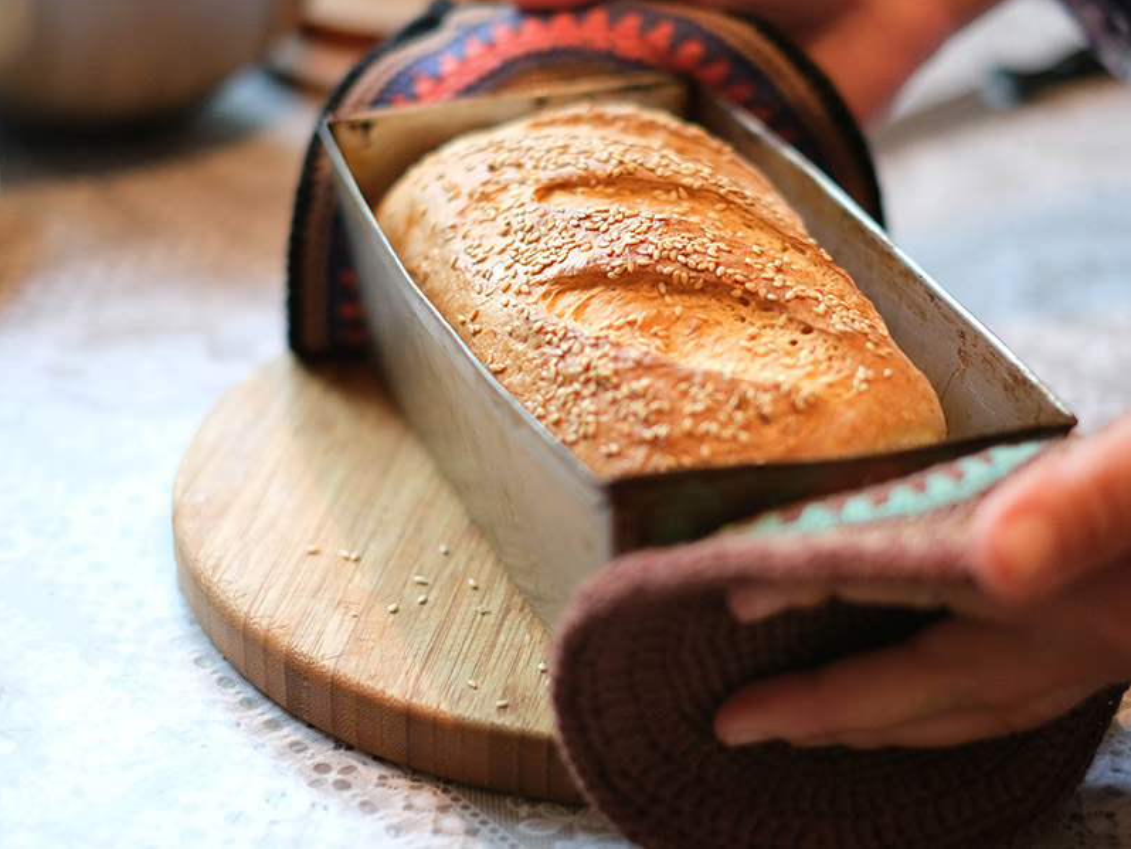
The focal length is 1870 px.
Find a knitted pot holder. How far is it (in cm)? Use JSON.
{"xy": [546, 58], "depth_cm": 61.2}
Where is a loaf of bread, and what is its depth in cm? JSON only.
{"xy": [652, 294], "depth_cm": 49.6}
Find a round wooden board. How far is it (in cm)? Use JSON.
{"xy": [339, 571], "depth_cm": 51.2}
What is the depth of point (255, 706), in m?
0.486
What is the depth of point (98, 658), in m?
0.494
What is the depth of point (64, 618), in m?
0.508
